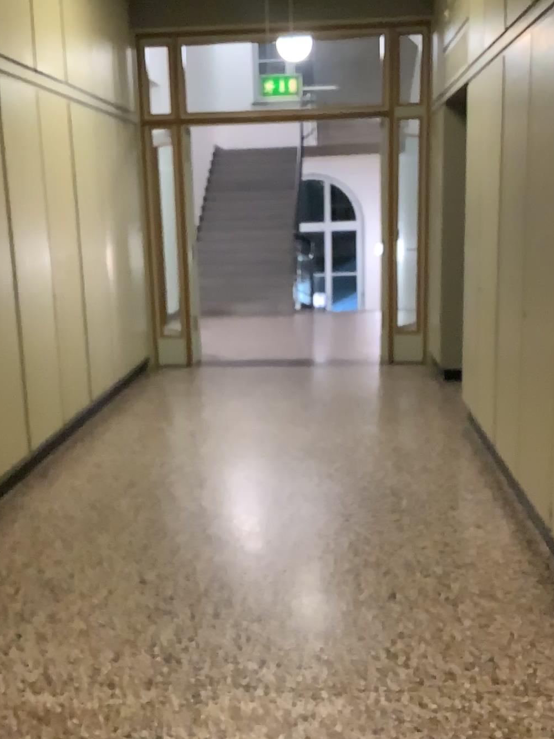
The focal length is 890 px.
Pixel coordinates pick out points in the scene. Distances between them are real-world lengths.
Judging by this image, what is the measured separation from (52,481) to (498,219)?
273 cm

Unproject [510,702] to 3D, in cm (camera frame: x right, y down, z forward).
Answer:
(69, 99, 265)

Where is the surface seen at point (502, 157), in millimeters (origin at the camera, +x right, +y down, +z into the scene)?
(1123, -1058, 4499)

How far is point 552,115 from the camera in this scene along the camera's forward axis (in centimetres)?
345

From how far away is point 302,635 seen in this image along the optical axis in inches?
121

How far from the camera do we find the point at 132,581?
11.7 feet

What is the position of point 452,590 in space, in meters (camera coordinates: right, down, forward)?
(0.67, 0.84, 3.41)

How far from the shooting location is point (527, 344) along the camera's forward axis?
12.9 feet

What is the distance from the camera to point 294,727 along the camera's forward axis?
2.55 metres

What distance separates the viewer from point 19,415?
189 inches

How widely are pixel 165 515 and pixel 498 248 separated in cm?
214

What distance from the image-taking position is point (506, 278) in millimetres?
4372

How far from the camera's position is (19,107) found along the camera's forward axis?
4843 mm

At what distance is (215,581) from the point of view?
354 cm
